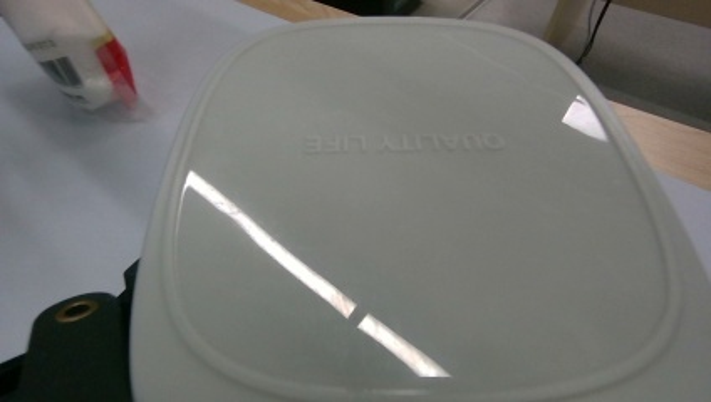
pixel <232, 34> depth estimate (mm): 366
straight-line distance pixel <562, 25> to pixel <106, 91> (mm): 1606
closer one (pixel <74, 159>, pixel <685, 96>): pixel <74, 159>
pixel <19, 64> observed depth (mm): 339
pixel <19, 64> ↔ pixel <232, 34> distance (mm): 196
farther-by pixel <562, 25> vs pixel <47, 158> (mm): 1128
depth at pixel <106, 91> (mm): 260
